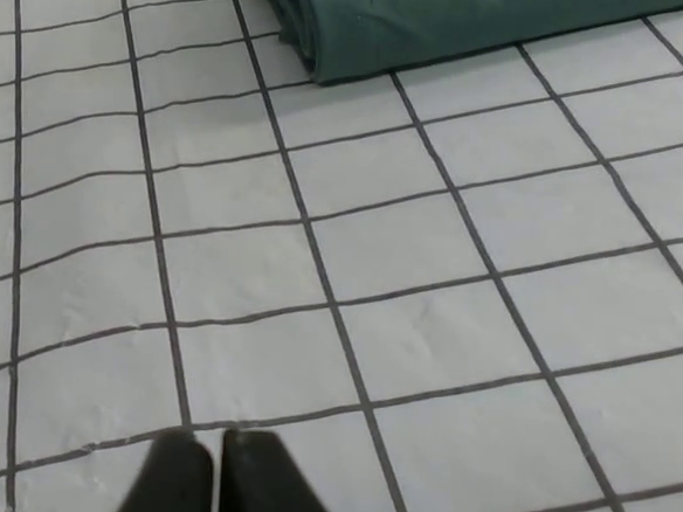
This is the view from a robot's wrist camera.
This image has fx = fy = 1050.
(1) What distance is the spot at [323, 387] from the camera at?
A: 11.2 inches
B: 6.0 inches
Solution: A: 11.2 inches
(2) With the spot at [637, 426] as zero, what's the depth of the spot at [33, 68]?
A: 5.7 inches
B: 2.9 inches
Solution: A: 5.7 inches
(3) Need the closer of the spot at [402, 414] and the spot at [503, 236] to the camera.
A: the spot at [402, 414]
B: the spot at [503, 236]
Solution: A: the spot at [402, 414]
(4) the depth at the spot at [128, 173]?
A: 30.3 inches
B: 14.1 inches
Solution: B: 14.1 inches
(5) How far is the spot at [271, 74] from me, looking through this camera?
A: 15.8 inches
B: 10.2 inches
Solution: A: 15.8 inches
